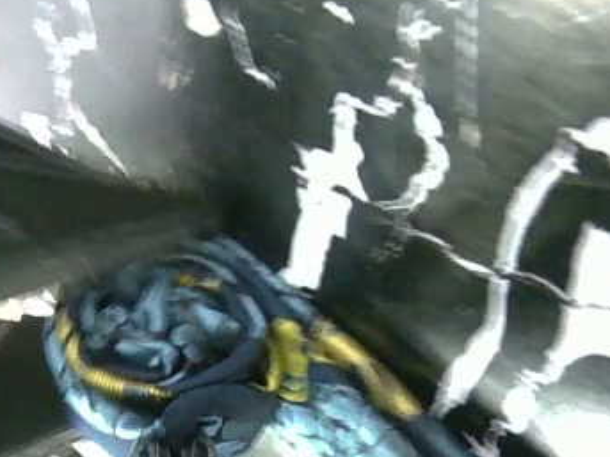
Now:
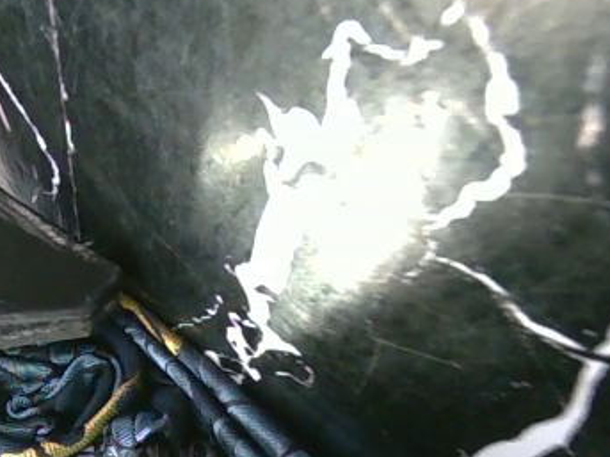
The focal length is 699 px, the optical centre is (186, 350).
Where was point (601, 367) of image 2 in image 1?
[506, 282]
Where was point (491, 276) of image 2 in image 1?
[440, 237]
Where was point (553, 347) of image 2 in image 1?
[480, 277]
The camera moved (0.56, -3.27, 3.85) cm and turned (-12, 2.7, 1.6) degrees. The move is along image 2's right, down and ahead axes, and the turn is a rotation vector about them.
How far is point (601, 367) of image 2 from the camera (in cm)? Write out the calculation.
Match in image 1: (506, 282)
Lens distortion: small
Without the rotation = (506, 282) rotated by (12, -2.7, -1.6) degrees = (476, 123)
Disparity in y = 123 - 367 = -244 px
Pixels from centre = 123 - 350 = -227 px
Depth = (focal length × move down - pixels from centre × move ahead) / disparity = (699 × (-3.27) - (-227) × 3.85) / (-244) = (-2285.73 - (-873.95)) / (-244) = -1411.78 / (-244) = 5.8 cm
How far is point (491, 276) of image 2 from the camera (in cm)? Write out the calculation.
Match in image 1: (440, 237)
Lens distortion: small
Without the rotation = (440, 237) rotated by (12, -2.7, -1.6) degrees = (412, 75)
Disparity in y = 75 - 276 = -201 px
Pixels from centre = 75 - 350 = -275 px
Depth = (focal length × move down - pixels from centre × move ahead) / disparity = (699 × (-3.27) - (-275) × 3.85) / (-201) = (-2285.73 - (-1058.75)) / (-201) = -1226.98 / (-201) = 6.1 cm
